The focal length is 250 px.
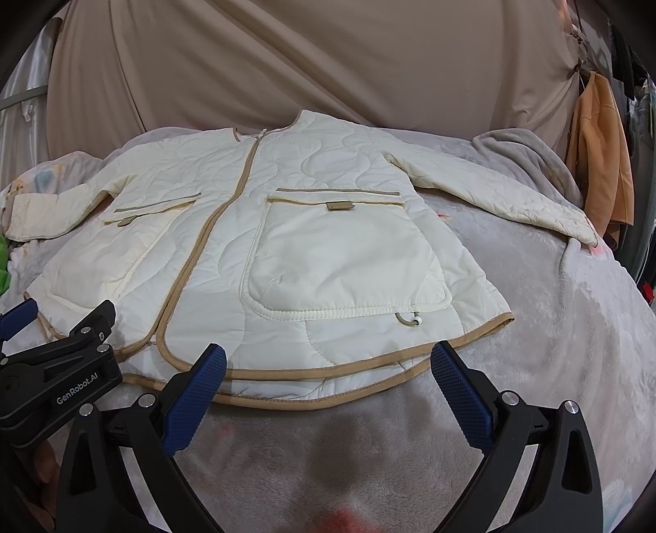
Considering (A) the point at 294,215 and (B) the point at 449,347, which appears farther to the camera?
(A) the point at 294,215

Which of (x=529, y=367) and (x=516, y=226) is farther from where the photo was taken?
(x=516, y=226)

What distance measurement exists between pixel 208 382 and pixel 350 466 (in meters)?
0.071

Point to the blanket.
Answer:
(574, 348)

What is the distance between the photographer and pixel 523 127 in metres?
0.431

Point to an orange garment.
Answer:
(598, 151)

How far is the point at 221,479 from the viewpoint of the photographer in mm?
79

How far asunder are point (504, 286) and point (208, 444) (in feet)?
0.789

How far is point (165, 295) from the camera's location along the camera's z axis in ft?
0.459

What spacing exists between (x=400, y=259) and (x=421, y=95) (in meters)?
0.544

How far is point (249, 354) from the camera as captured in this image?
0.113 meters

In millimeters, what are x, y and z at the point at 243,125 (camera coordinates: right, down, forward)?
(-202, -359, 509)

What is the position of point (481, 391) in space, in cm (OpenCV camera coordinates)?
(5.1, 3.9, 6.7)

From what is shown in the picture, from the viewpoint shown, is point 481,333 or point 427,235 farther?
point 427,235

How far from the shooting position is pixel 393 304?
0.138m

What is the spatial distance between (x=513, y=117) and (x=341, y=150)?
539 millimetres

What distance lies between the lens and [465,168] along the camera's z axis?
34.1 centimetres

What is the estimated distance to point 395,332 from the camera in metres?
0.125

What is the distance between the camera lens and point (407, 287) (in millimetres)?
147
